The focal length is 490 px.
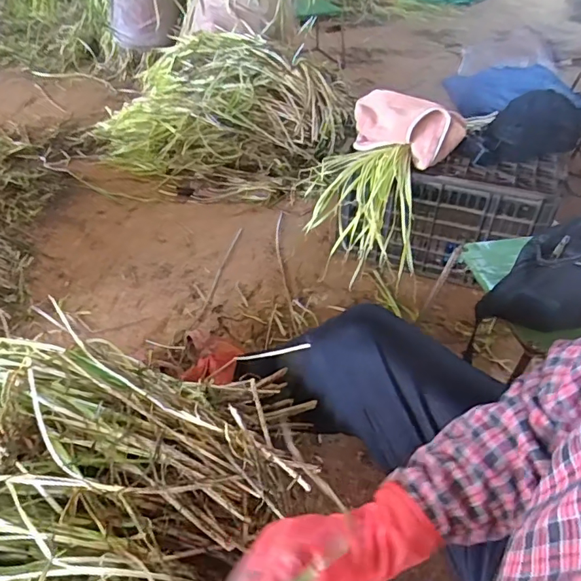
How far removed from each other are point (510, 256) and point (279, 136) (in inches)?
36.66

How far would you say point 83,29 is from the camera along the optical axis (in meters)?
2.19

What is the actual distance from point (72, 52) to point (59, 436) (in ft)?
7.17

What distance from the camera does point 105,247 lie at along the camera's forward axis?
50.31 inches

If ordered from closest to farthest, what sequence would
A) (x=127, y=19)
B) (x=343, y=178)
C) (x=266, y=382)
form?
(x=266, y=382)
(x=343, y=178)
(x=127, y=19)

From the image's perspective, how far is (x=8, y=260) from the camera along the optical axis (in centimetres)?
122.0

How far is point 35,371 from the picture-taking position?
0.58 metres

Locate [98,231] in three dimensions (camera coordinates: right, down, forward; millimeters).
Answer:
(-520, -158, 1324)

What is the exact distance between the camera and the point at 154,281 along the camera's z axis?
1.18 meters

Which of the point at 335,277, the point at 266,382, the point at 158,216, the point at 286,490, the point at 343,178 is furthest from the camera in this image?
the point at 158,216

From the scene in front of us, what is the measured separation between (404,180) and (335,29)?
6.338 feet

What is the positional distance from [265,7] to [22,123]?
99.1 centimetres

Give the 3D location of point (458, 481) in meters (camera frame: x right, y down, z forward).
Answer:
(0.140, 0.159, 0.408)

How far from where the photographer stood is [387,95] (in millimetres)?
1087

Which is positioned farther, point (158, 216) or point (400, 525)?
point (158, 216)

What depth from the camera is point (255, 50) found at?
155.3 cm

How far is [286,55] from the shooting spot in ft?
5.12

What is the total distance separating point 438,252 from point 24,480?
3.111ft

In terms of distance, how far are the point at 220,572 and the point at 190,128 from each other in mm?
1332

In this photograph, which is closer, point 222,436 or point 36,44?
point 222,436

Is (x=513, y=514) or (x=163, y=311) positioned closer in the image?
(x=513, y=514)

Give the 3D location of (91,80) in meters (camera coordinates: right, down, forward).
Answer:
(-0.841, -0.885, 2.064)

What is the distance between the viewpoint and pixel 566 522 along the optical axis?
0.25 metres
